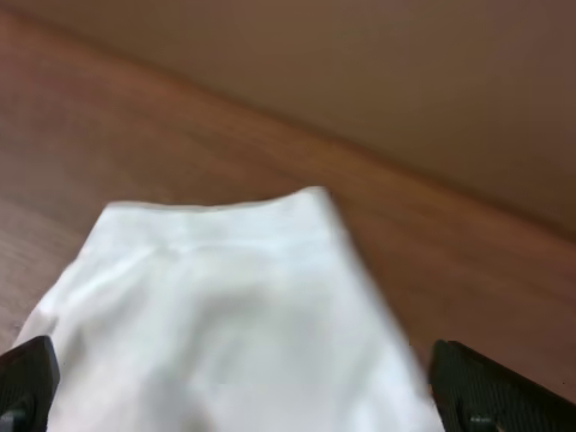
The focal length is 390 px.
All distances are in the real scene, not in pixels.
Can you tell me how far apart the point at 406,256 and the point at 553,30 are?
0.098 metres

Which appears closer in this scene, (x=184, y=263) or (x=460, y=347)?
(x=460, y=347)

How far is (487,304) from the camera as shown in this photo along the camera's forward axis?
17.9cm

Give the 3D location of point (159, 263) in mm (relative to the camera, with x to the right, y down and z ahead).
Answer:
(-53, 19, 155)

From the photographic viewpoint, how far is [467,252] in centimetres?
18.9

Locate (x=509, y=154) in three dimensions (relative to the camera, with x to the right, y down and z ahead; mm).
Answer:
(90, -25, 168)

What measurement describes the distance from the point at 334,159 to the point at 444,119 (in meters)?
0.053

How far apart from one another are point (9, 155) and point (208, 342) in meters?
0.121

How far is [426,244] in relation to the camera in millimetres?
186

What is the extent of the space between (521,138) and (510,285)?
0.068 meters

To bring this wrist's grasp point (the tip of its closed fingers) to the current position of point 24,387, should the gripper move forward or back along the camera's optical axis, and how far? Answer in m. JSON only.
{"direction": "back", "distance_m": 0.019}

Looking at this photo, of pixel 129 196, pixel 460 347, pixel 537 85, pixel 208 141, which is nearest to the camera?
pixel 460 347

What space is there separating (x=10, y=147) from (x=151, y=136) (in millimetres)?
63

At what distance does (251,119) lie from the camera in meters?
0.196

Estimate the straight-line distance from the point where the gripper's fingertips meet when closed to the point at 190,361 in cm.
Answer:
5.9

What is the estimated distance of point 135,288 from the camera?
149 millimetres

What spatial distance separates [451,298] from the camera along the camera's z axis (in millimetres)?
177

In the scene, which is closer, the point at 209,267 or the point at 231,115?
the point at 209,267

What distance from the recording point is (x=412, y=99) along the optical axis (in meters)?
0.158

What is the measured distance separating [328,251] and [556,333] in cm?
10.6

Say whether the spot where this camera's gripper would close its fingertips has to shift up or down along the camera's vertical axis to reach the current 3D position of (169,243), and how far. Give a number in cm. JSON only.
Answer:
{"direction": "up", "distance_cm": 2.3}

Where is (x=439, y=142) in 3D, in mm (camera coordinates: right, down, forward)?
(65, -32, 175)

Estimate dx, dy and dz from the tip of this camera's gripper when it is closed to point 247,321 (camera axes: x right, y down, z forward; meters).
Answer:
(-0.007, 0.007, 0.059)

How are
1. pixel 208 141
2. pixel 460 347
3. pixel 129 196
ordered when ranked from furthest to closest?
1. pixel 208 141
2. pixel 129 196
3. pixel 460 347

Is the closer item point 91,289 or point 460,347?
point 460,347

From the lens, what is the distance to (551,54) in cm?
12.6

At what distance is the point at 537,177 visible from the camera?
175 mm
